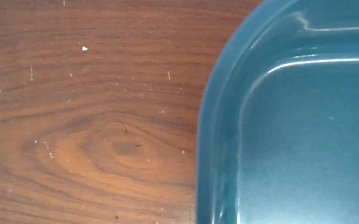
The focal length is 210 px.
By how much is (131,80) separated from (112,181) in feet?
0.217

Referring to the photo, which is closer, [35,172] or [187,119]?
[187,119]

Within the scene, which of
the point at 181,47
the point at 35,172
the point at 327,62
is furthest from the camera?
the point at 35,172

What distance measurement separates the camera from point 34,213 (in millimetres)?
166

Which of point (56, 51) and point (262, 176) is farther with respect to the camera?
point (56, 51)

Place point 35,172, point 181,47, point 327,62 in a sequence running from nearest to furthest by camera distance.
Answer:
point 327,62
point 181,47
point 35,172

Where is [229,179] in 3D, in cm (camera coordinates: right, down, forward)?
(3.1, 3.9, 12.6)

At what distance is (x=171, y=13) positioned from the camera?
13.4cm

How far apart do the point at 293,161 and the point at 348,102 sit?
4.3cm

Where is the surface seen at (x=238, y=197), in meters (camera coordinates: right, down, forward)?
(0.037, 0.051, 0.128)

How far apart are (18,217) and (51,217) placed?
0.089 feet

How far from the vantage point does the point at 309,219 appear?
119 millimetres

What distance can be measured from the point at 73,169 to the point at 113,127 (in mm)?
42

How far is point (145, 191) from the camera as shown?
0.146 metres

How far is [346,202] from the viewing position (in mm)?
113

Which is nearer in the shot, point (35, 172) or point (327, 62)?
point (327, 62)

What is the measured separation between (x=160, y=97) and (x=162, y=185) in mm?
55

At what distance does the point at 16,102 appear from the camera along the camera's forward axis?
16.1 centimetres

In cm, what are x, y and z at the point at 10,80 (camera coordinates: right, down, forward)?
(-11.2, -1.9, 16.1)

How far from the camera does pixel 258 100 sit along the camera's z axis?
0.121m

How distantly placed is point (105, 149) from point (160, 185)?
0.044 meters

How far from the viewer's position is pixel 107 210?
6.01 inches

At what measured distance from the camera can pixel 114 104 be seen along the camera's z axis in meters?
0.146
